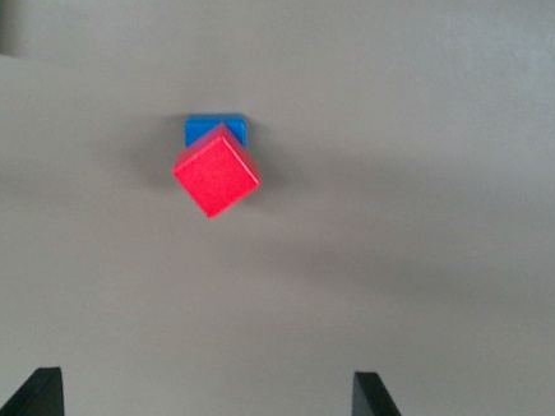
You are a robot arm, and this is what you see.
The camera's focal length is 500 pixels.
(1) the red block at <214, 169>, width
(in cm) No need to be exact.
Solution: Probably around 5 centimeters.
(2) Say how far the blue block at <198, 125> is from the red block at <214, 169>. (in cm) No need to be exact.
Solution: About 6 centimeters, straight-line.
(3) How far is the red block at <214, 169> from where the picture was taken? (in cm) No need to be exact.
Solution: The red block at <214, 169> sits about 36 centimeters away.
